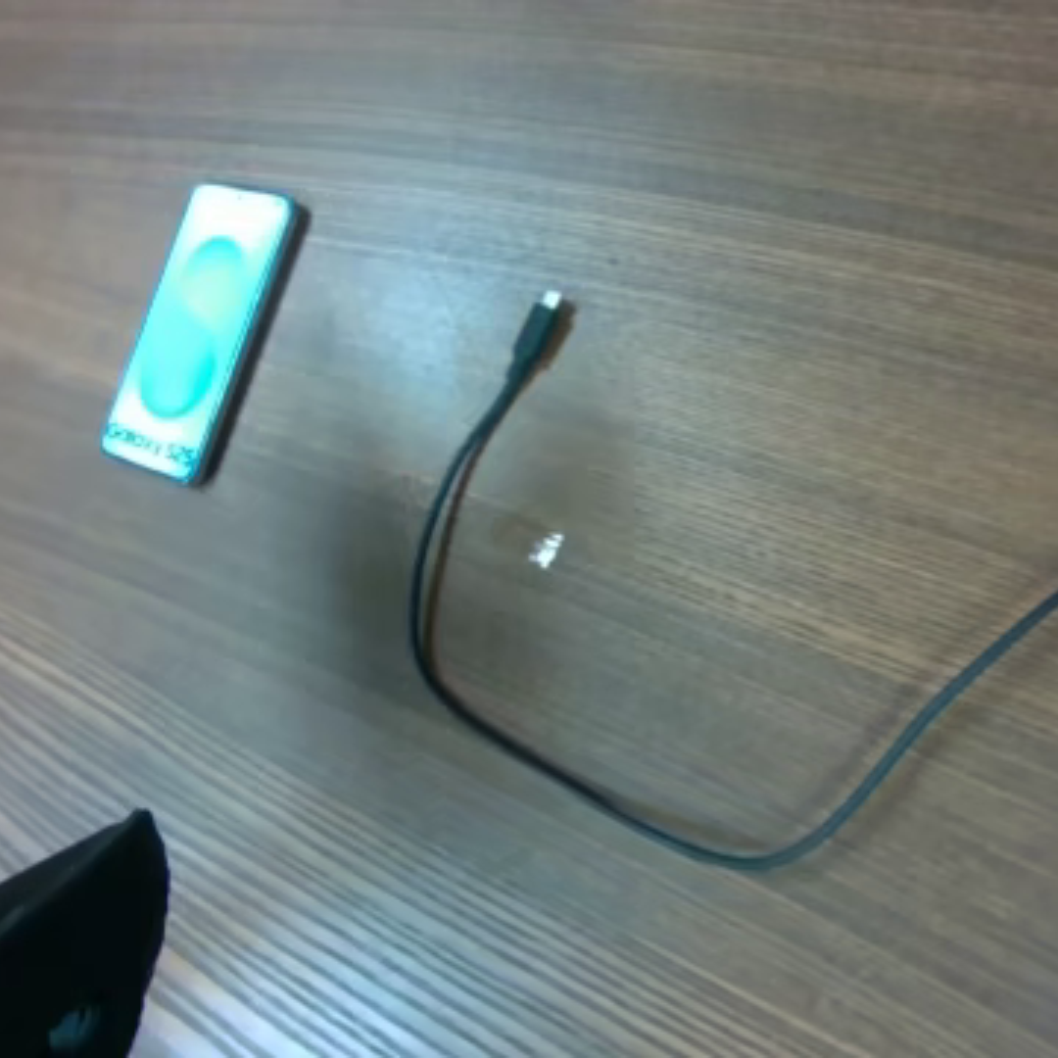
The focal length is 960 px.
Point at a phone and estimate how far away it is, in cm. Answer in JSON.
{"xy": [207, 318], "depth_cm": 45.7}
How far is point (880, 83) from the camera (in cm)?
36.3
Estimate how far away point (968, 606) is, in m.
0.32
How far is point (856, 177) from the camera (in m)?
0.36
